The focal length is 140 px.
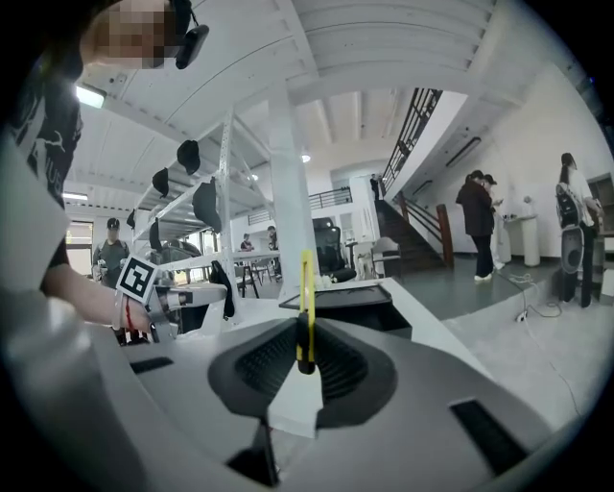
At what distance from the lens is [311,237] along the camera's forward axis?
1085 mm

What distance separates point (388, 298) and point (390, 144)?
7.043 meters

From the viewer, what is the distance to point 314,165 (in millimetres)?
5882

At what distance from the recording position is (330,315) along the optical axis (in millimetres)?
356

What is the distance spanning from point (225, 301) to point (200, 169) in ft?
4.026

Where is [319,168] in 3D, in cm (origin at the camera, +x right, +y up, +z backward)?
(41.8, 344.9, -584.9)

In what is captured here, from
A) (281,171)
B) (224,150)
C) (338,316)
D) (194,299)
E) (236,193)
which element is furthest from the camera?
(281,171)

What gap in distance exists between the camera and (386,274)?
2639 millimetres

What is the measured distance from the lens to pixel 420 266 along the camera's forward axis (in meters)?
2.736

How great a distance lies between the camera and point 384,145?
16.145ft

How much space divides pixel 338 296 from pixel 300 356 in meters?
0.359

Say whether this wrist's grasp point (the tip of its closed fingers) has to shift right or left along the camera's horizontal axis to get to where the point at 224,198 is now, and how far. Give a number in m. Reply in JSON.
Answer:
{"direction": "left", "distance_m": 0.399}

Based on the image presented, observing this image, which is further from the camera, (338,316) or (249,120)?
(249,120)

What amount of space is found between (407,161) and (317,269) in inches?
156.36

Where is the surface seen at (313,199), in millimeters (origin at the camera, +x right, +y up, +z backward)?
(126, 2127, -6196)

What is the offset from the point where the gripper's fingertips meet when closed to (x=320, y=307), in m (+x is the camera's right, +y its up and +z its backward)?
(0.035, -0.106, -0.262)

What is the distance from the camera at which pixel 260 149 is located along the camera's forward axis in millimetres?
1017

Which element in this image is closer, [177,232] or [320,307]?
[320,307]

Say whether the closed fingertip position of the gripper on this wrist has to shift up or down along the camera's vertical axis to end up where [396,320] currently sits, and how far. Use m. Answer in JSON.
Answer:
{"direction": "down", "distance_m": 0.111}

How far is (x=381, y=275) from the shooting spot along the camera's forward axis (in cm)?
265.8

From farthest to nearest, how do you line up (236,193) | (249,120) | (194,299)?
(249,120) > (236,193) > (194,299)

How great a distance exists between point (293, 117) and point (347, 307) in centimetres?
153.0

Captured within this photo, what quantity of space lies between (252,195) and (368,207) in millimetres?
2454

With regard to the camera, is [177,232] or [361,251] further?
[361,251]

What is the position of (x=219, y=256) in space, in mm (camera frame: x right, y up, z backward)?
(-421, -40, -602)

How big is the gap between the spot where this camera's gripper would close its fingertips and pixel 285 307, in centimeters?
51.5

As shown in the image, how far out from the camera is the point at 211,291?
226 mm
